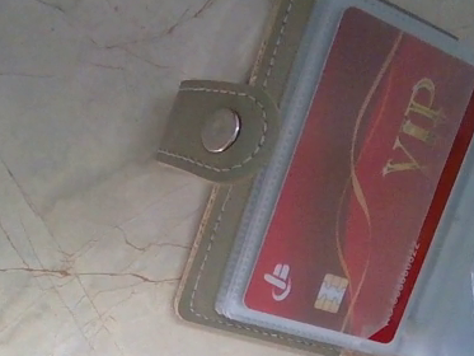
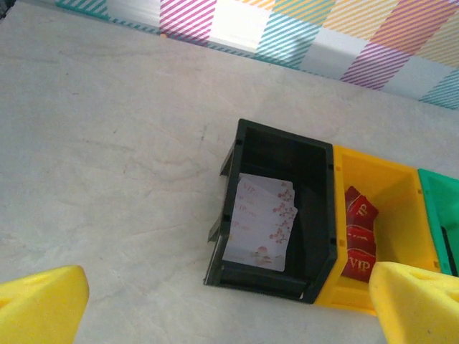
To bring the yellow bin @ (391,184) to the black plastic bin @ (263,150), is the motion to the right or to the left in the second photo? Left.
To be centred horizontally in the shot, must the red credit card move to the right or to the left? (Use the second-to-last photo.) Left.
